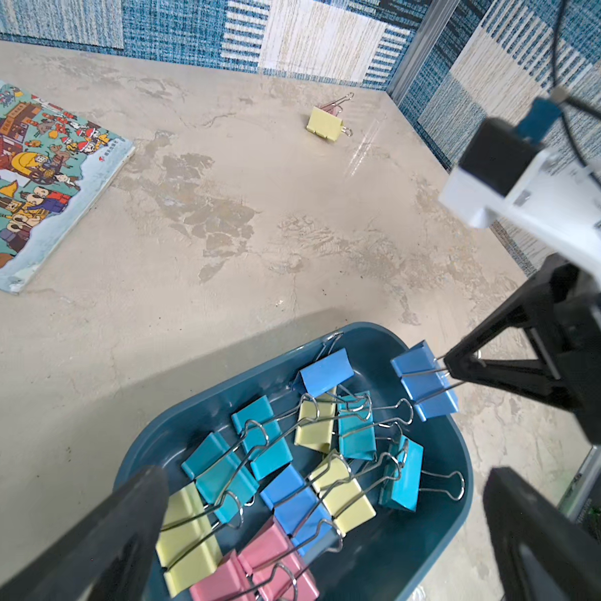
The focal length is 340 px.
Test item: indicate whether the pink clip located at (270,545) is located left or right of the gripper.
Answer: Left
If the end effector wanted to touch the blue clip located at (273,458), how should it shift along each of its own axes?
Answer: 4.3 cm to the left, then 13.3 cm down, then 11.2 cm forward
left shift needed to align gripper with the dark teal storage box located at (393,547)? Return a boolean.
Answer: False
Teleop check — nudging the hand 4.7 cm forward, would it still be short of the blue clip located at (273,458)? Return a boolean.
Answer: True
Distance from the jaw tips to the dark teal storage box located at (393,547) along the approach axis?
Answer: 8.6 cm
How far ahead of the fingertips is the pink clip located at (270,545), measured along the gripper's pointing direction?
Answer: 6.7 cm
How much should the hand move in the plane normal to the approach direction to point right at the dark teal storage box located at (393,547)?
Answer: 5.0 cm to the right, then 19.6 cm down
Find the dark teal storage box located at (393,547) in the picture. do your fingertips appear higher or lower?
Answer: Higher
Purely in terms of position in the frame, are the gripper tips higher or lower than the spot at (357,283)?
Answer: Lower
